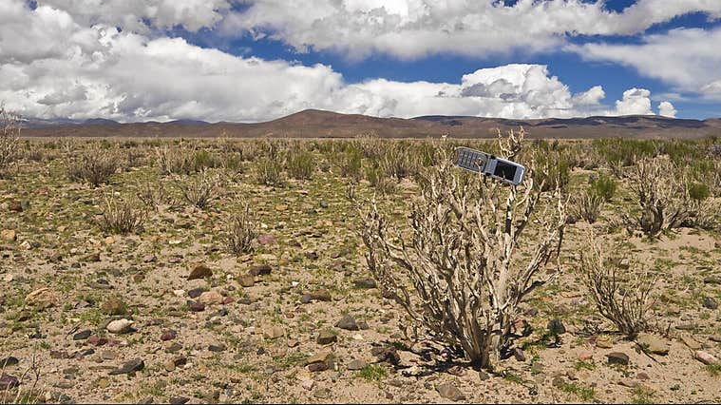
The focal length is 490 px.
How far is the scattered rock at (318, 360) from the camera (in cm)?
503.7
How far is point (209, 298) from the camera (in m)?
6.930
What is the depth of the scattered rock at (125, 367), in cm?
495.7
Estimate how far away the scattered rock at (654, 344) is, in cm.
510.9
